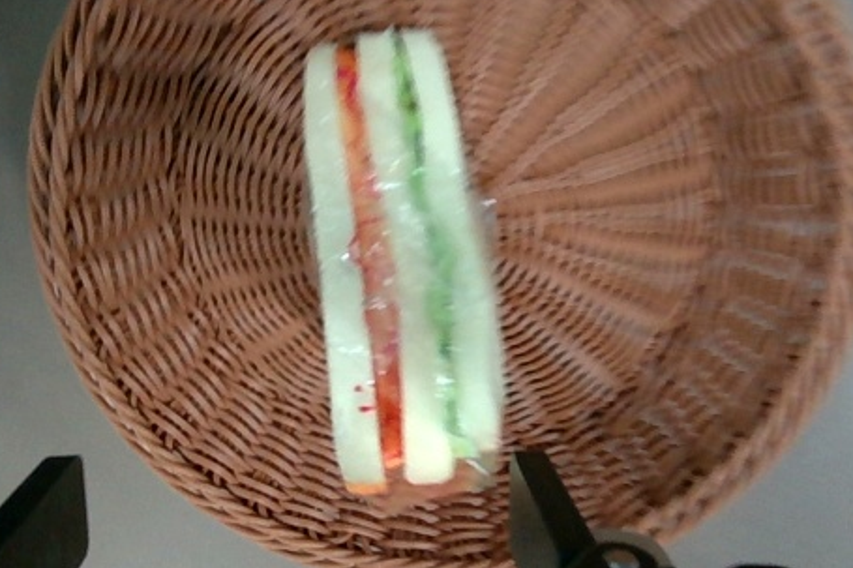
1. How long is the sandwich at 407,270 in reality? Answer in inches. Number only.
5.7
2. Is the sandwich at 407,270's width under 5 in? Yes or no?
Yes
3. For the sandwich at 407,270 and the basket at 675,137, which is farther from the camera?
basket
